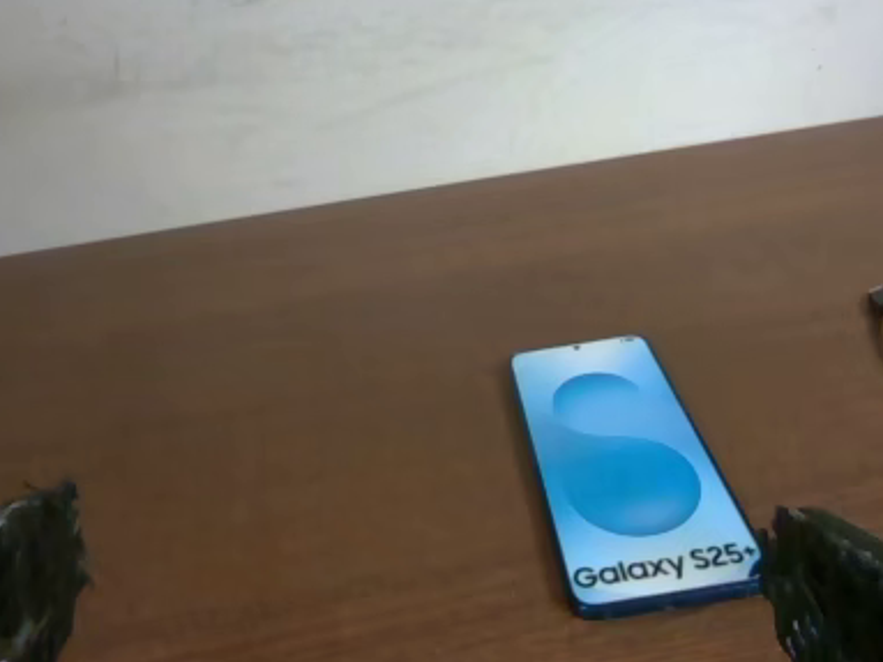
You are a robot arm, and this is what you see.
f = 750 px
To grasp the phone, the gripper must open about 7.5 cm.
